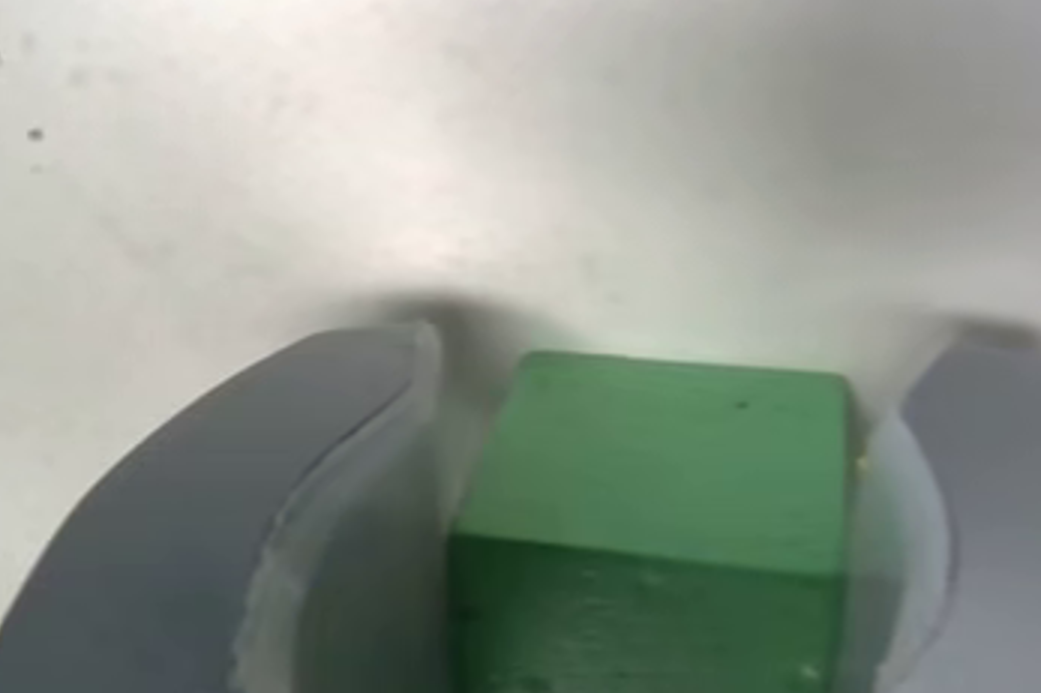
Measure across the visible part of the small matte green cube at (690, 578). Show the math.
Actual size ≈ 3.9 cm
Opposite edges: (452, 566), (842, 586)
Apparent size = √((842 - 452)² + (586 - 566)²) = 391 px
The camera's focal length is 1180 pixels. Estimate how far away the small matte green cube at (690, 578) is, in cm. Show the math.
Depth = focal length × actual size / apparent size = 1180 × 3.9 / 391 = 11.8 cm
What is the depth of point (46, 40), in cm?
14.7
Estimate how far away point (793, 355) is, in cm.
14.3
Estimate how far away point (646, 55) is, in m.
0.13
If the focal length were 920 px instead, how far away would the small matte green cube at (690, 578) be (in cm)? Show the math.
Depth = focal length × actual size / apparent size = 920 × 3.9 / 391 = 9.2 cm
